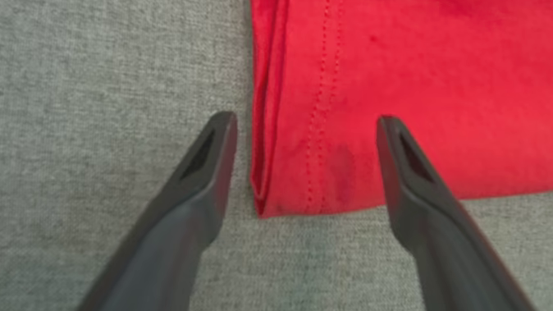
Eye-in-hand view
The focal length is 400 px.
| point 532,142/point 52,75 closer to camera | Point 52,75 |
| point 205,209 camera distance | 80 mm |
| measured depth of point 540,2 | 133 mm |
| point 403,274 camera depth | 127 mm |
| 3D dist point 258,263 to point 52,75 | 71 mm |
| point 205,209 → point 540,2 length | 137 mm |
